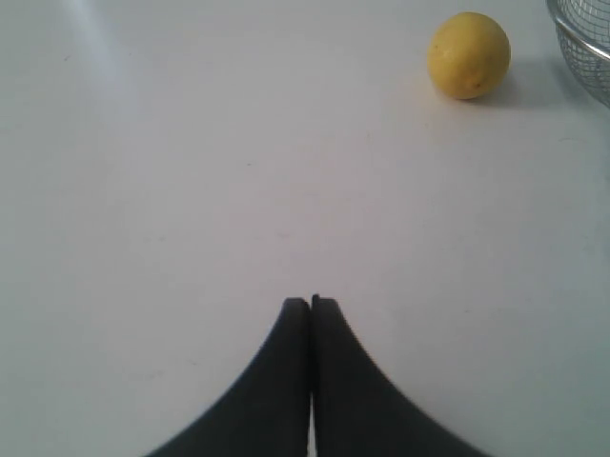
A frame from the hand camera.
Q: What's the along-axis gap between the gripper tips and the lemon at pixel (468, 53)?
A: 0.230 metres in the pointing direction.
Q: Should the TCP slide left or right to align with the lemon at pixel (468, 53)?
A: That's right.
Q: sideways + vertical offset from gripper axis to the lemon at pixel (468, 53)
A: It's 0.108 metres to the right and 0.057 metres up in the gripper's frame.
